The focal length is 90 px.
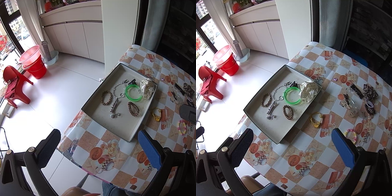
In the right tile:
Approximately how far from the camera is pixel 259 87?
1136mm

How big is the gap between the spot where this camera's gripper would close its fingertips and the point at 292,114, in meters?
0.221

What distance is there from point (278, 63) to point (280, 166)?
1229mm

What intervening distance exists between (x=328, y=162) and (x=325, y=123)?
0.162 meters

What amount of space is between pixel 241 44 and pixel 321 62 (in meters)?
1.558

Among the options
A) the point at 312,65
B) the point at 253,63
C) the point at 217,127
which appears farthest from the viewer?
the point at 253,63

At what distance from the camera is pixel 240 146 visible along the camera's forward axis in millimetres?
74

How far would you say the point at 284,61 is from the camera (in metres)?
1.234

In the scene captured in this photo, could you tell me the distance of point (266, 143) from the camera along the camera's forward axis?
33.2 centimetres

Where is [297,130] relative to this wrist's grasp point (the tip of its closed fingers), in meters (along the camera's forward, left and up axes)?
(0.215, -0.015, -0.080)

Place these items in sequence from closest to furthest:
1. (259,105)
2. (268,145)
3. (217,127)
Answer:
(268,145), (259,105), (217,127)

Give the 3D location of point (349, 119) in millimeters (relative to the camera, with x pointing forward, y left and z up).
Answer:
(331, -235, -88)

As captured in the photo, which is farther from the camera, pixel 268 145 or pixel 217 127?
pixel 217 127

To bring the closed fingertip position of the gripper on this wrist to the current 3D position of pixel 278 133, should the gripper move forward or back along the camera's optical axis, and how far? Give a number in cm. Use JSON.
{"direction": "forward", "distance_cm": 21.4}

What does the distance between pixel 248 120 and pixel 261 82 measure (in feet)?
2.864

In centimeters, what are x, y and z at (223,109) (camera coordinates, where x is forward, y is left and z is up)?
(107.1, 102.9, -15.3)

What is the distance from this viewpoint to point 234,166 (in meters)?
0.057

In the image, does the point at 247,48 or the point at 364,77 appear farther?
the point at 247,48

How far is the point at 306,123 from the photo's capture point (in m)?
0.349

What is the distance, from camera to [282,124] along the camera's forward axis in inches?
13.95

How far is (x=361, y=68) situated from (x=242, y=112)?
125.6 centimetres

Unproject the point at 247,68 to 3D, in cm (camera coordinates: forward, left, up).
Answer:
(131.0, 75.1, 47.4)

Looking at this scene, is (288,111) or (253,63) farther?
(253,63)

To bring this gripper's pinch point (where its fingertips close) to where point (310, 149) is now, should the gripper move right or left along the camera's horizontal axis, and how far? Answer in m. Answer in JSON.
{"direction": "right", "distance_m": 0.066}

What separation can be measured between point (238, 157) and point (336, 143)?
110 mm

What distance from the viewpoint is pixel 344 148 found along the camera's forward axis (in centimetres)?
7.4

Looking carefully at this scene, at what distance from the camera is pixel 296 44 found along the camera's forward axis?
0.686m
